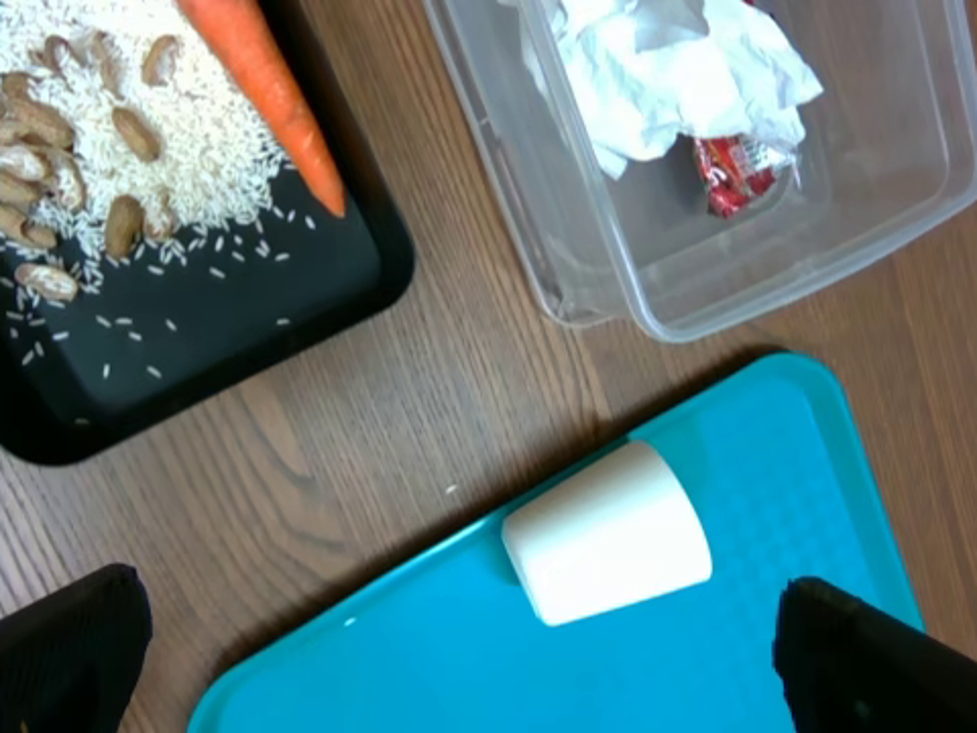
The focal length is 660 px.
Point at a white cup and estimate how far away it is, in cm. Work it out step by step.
Pixel: (607, 534)
Endpoints: (517, 572), (691, 502)
Size in pixels = sqrt((691 - 517)^2 + (572 - 502)^2) = 188 px
Real size: about 9.1 cm
Depth = focal length * real size / size in pixels = 660 * 9.1 / 188 = 31.9 cm
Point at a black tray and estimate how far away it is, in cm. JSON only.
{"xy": [117, 387], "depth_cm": 30.5}
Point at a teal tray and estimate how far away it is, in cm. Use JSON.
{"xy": [748, 672], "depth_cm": 41.7}
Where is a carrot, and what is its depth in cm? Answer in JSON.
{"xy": [271, 92], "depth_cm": 28.3}
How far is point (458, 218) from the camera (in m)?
0.339
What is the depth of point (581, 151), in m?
0.256
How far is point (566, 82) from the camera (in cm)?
25.3
